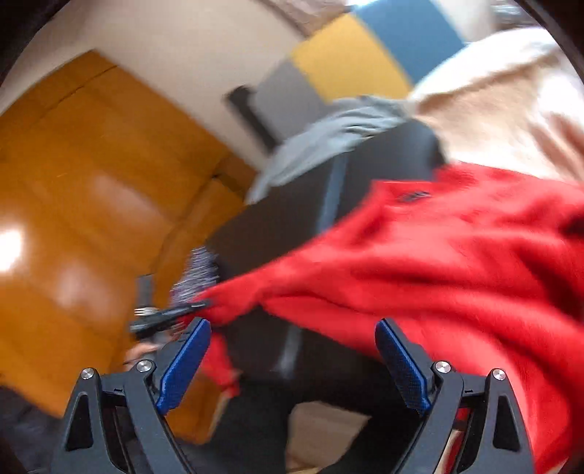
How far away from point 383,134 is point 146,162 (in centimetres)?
131.1

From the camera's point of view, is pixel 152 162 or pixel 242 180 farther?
pixel 242 180

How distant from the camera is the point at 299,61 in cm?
79.6

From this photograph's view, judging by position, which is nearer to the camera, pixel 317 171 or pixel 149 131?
pixel 317 171

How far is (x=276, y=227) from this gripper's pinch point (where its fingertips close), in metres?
0.510

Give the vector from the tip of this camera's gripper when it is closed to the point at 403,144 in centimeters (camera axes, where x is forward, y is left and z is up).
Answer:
(27.8, -24.5, 27.8)

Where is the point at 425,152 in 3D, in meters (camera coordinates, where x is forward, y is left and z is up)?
(0.344, -0.258, 0.196)

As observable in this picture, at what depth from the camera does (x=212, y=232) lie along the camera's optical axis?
1206 mm

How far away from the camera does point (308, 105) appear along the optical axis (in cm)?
96.9

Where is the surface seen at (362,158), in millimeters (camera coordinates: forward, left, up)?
(496, -175, 238)

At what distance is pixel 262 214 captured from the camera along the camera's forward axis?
76.4cm

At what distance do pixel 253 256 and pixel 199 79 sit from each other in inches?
56.50

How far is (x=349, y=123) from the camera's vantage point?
0.775 metres

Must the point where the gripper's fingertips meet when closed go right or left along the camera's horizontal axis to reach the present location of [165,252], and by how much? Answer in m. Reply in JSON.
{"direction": "left", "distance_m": 0.697}

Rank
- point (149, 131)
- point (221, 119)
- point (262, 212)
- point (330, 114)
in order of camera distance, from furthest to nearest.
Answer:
point (221, 119)
point (149, 131)
point (330, 114)
point (262, 212)

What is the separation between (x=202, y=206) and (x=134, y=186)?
0.464 meters

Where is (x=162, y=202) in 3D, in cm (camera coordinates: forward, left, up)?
(114.3, 75.6, 30.9)

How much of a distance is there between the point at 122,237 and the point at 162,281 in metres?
0.334

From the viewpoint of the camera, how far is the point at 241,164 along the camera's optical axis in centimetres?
161.5

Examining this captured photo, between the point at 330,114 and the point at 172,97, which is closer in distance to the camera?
the point at 330,114

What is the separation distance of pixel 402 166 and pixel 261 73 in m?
1.248

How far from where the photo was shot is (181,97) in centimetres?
125.7

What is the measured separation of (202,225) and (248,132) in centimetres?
79.7

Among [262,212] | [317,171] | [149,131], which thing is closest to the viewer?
[317,171]

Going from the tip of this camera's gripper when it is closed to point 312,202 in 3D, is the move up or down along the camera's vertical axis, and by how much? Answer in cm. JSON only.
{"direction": "up", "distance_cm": 16.7}

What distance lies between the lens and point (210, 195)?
137.4cm

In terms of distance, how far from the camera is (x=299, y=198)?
624mm
